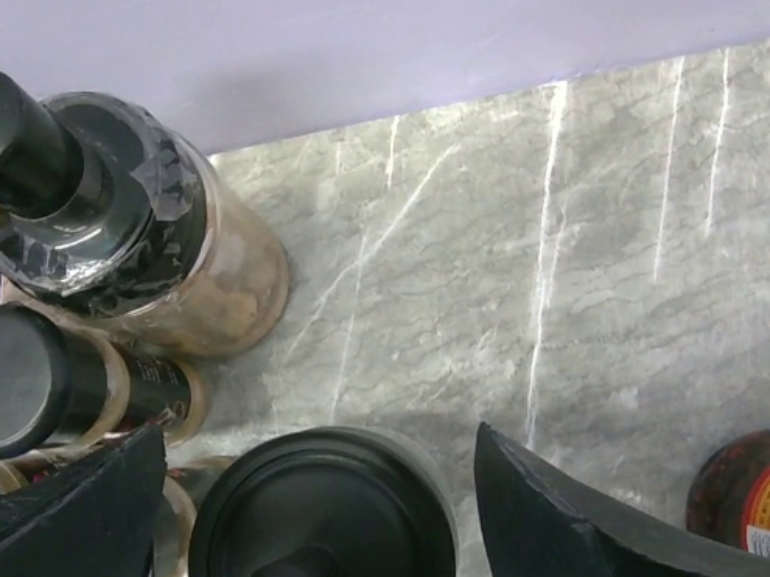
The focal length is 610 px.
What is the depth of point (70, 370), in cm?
16.3
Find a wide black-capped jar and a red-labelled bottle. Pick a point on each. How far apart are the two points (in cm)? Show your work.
Wide black-capped jar: pixel (322, 563), depth ≈ 11.8 cm
Red-labelled bottle: pixel (759, 495), depth ≈ 17.8 cm
Offset across the image ≈ 12.7 cm
Depth offset = 17.8 − 11.8 = 6.0 cm
Straight-line distance = √(offset across the image² + depth offset²) = √(12.7² + 6.0²) = 14.0 cm
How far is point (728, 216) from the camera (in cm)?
23.4
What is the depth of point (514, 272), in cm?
24.4
